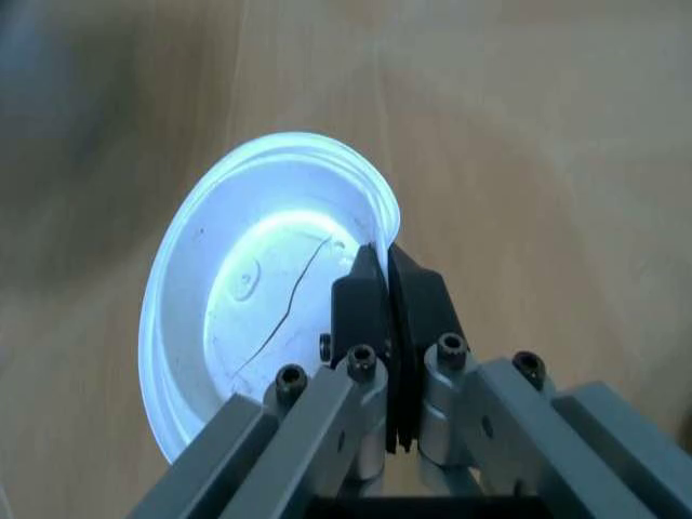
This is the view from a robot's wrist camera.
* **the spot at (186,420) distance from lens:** 5.1 in
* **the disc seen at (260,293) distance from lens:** 6.1 in
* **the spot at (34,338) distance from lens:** 9.8 in
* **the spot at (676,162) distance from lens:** 11.4 in
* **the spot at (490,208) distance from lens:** 11.0 in
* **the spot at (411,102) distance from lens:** 13.2 in
